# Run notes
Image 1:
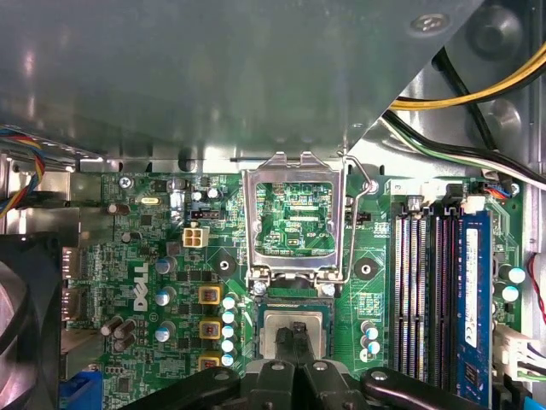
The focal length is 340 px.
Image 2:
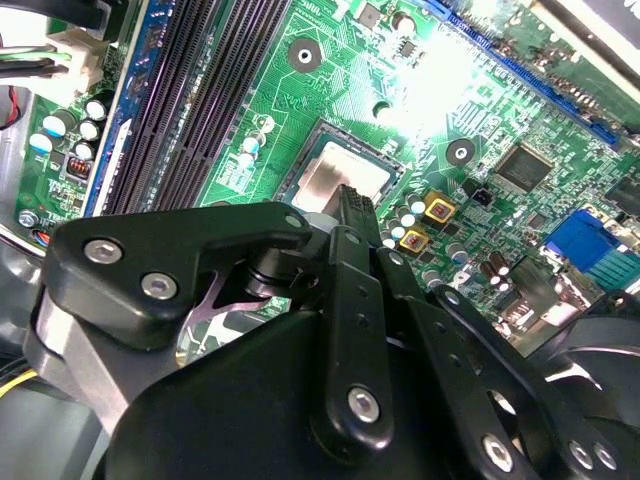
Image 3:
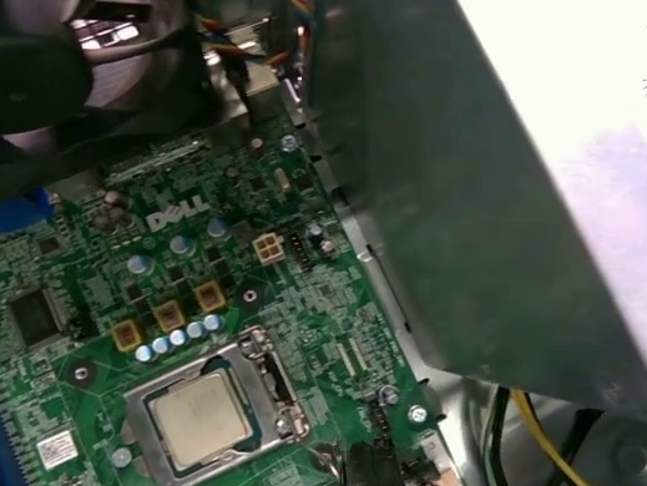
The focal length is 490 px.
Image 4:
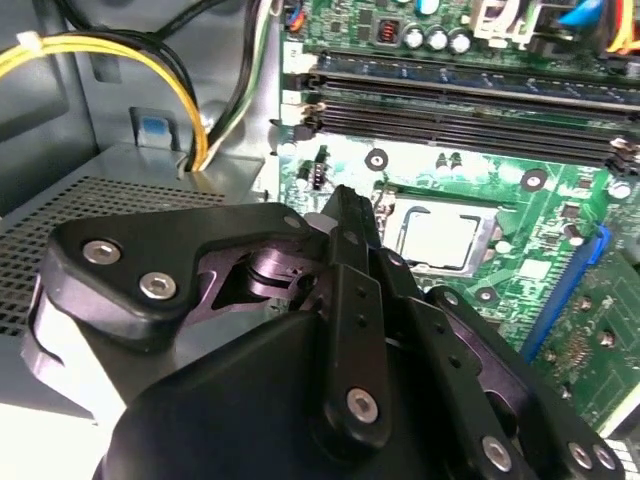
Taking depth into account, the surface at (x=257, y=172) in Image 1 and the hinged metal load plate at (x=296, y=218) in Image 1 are 4 cm apart.
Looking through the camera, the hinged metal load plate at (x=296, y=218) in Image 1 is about 18 cm away.
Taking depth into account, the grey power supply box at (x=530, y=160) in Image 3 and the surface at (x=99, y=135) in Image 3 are 14 cm apart.
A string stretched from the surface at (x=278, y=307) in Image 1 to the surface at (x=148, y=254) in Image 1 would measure 8 cm.
